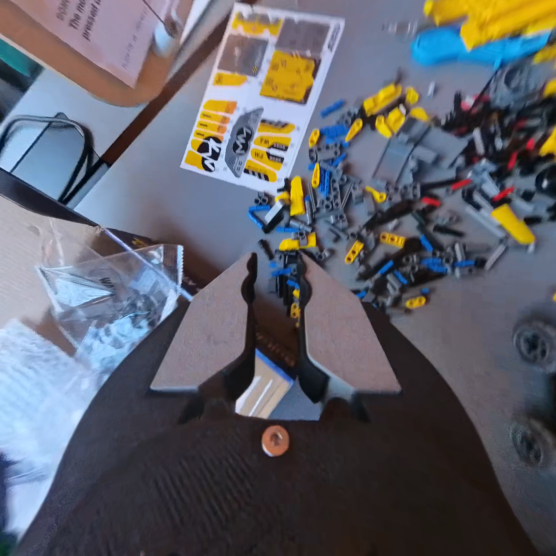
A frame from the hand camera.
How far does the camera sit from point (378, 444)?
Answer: Roughly 49 mm.
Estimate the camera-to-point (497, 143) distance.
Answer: Roughly 207 mm.
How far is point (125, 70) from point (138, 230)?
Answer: Roughly 152 mm.
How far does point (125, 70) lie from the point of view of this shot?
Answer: Roughly 189 mm.
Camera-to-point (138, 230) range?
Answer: Roughly 283 mm.
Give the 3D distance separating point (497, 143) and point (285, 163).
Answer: Roughly 192 mm.
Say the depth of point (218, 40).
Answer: Roughly 267 mm.
